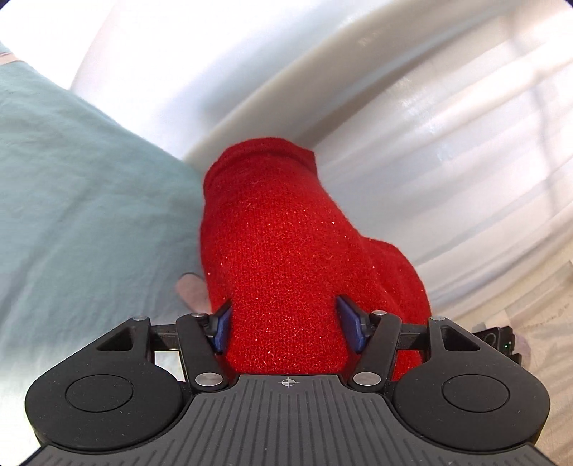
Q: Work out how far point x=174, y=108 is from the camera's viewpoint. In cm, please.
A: Depth: 30.6 cm.
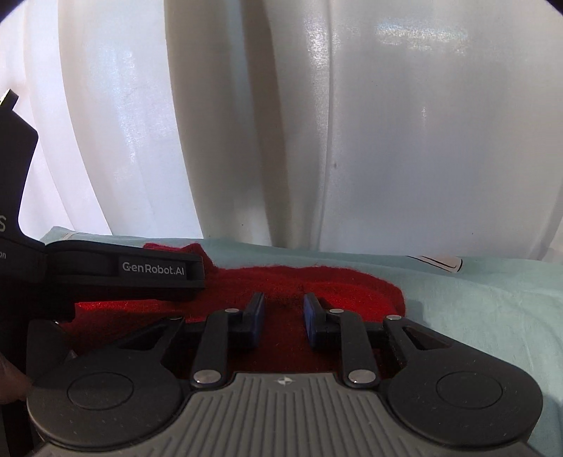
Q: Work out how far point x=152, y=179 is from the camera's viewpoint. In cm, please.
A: Depth: 38.5 cm.
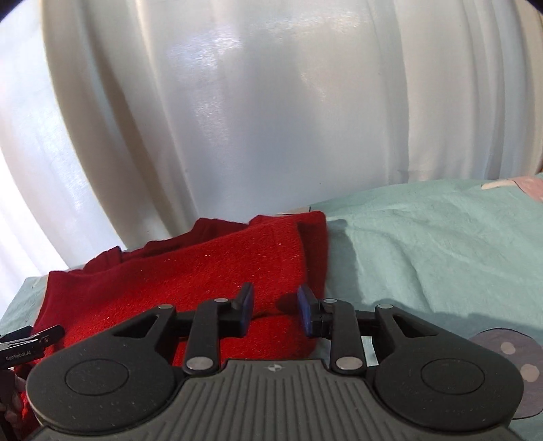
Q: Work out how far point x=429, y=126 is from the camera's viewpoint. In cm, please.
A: Depth: 30.6 cm.
